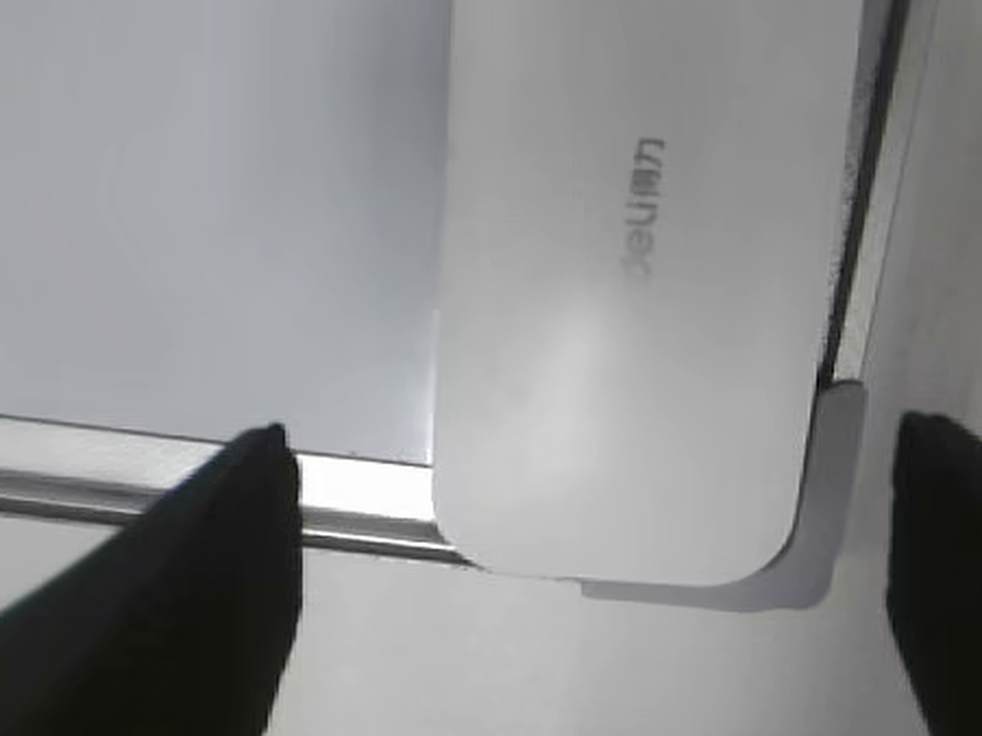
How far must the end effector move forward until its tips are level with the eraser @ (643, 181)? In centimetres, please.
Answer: about 8.7 centimeters
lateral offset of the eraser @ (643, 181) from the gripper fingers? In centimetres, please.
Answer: right by 1.1 centimeters
